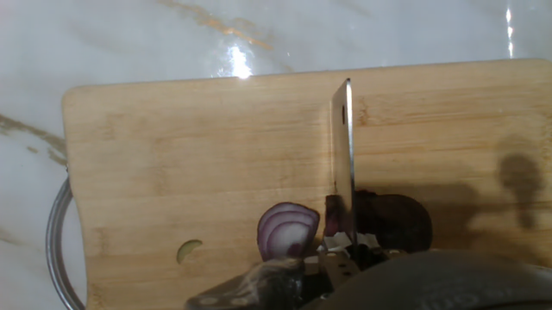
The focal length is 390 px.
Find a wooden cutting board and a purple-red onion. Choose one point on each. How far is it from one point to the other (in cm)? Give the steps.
Wooden cutting board: at (196, 151), depth ≈ 26.9 cm
Purple-red onion: at (288, 223), depth ≈ 25.7 cm
Offset across the image ≈ 7.9 cm
Depth offset = 26.9 − 25.7 = 1.2 cm
Straight-line distance = √(offset across the image² + depth offset²) = √(7.9² + 1.2²) = 8.0 cm
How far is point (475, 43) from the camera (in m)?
0.28
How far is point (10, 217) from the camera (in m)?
0.29
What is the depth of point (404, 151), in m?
0.27
